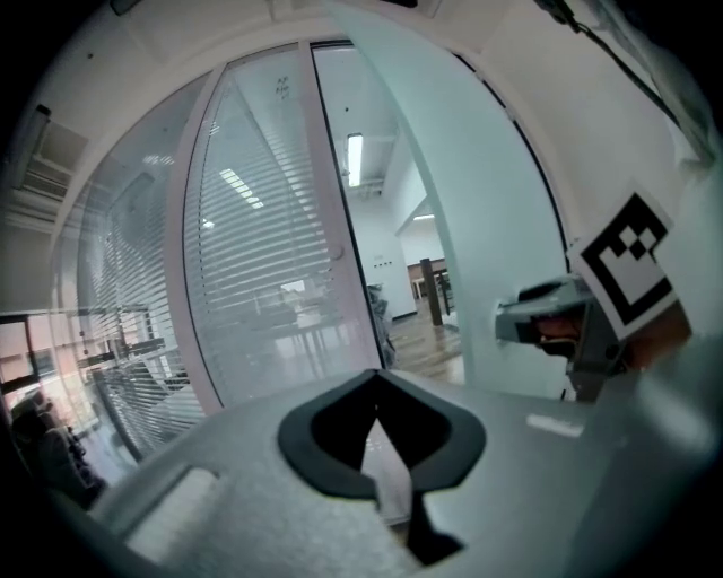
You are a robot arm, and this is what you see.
1. how far away is the spot at pixel (x=429, y=370) from the camera in this shot
Approximately 60.1 inches.
2. Depth of the spot at pixel (x=416, y=309) minus depth of the spot at pixel (x=233, y=347)?
Approximately 146.0 inches.
3. What's the straight distance from the spot at pixel (x=416, y=309) over to the spot at pixel (x=266, y=304)?
Approximately 157.5 inches.
4. Tell me how far into the scene the spot at pixel (x=284, y=311) sits, measured from the camera.
Approximately 12.8 inches.
5. Give me the range from the camera to the spot at pixel (x=266, y=304).
Approximately 12.7 inches.
6. is the spot at pixel (x=410, y=331) closer than 60 inches to the camera
Nope.
7. Say the depth of the spot at pixel (x=297, y=270).
Approximately 13.1 inches.
